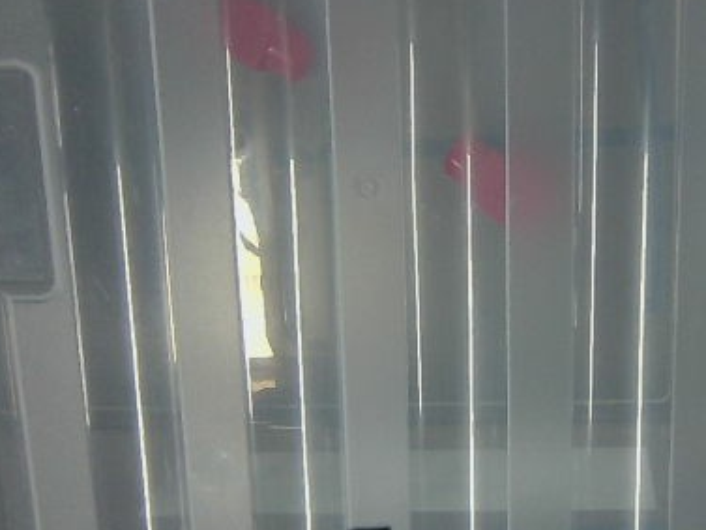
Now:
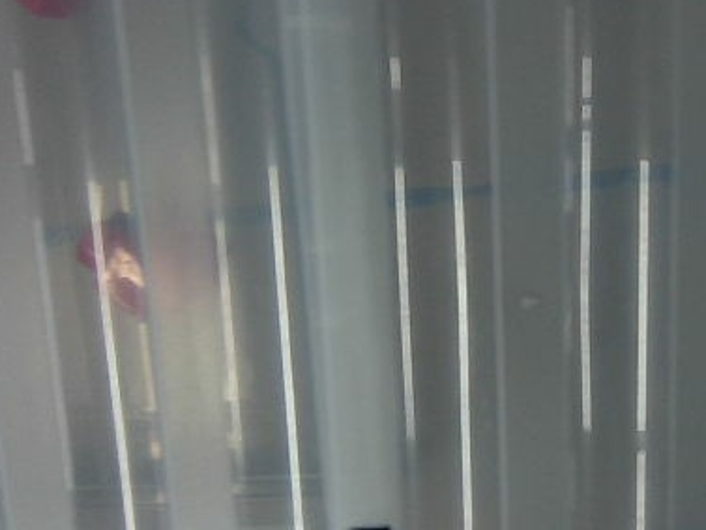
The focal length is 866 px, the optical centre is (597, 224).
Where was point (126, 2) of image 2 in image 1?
out of view
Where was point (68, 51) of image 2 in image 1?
out of view
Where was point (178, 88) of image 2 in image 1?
[557, 3]
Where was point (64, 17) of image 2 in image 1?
out of view
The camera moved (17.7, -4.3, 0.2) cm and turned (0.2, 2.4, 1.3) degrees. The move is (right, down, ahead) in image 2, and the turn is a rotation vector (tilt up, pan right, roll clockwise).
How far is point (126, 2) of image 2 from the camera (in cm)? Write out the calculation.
Match in image 1: out of view, so can't triangulate
Depth ≈ 44.7 cm
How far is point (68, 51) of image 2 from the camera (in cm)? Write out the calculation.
Match in image 1: out of view, so can't triangulate
Depth ≈ 45.0 cm
